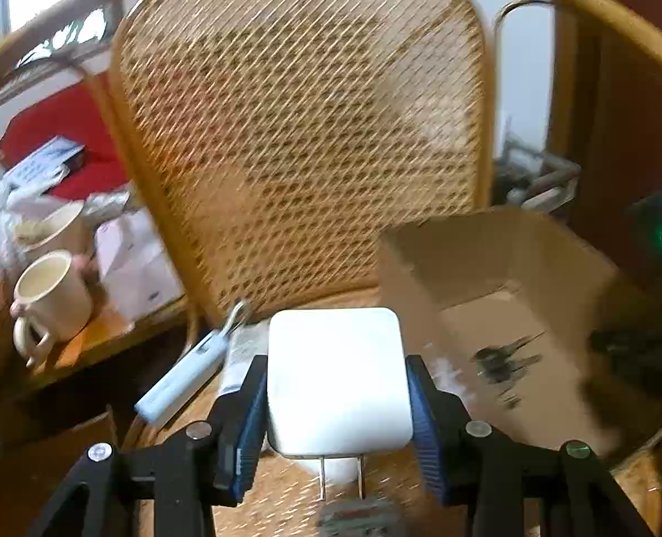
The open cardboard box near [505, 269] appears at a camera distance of 0.33m.
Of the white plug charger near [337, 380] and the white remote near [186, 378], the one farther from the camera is the white remote.
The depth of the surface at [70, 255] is 0.47m.
